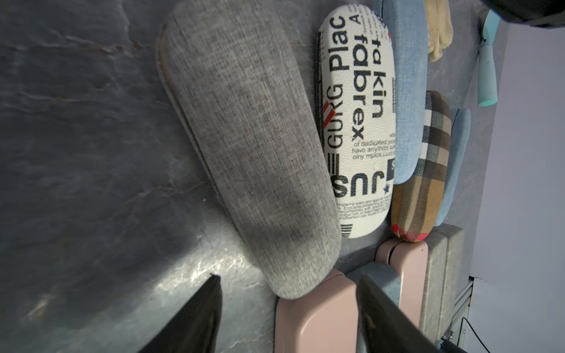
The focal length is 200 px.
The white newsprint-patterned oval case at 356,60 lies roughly 131 millimeters from the fingertips.
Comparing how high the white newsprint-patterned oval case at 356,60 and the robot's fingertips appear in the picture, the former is higher.
